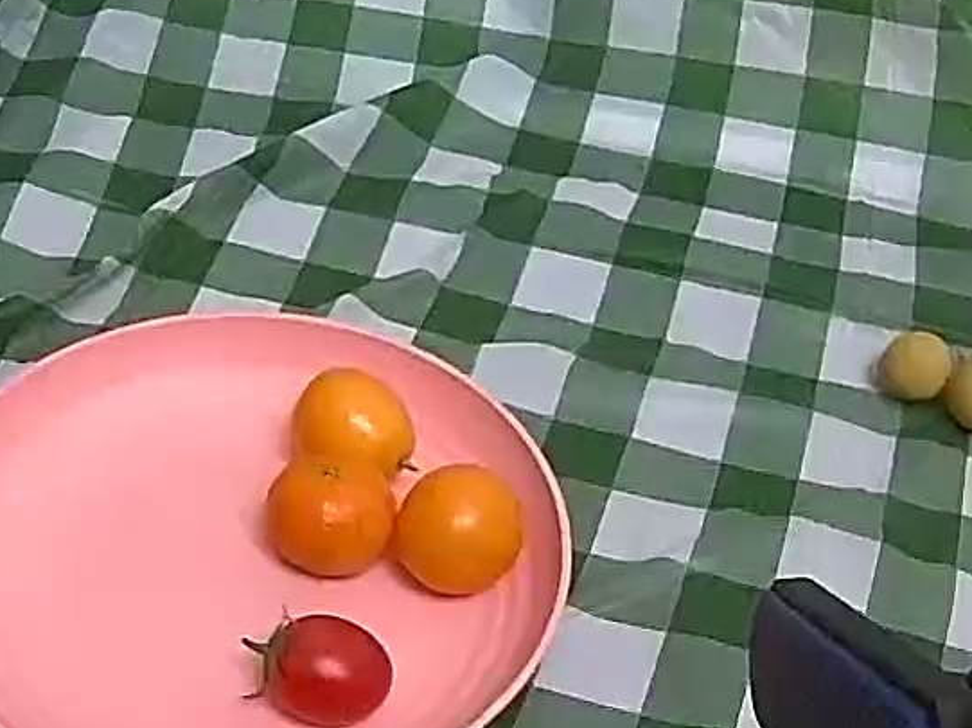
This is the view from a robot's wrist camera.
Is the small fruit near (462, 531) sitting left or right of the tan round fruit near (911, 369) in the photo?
Left.
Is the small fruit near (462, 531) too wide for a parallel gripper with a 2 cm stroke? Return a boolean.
True
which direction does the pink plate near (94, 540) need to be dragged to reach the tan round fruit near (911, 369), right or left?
Right.
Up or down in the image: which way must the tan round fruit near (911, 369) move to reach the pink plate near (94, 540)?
Down.
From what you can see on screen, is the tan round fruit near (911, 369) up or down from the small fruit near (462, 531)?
Up.
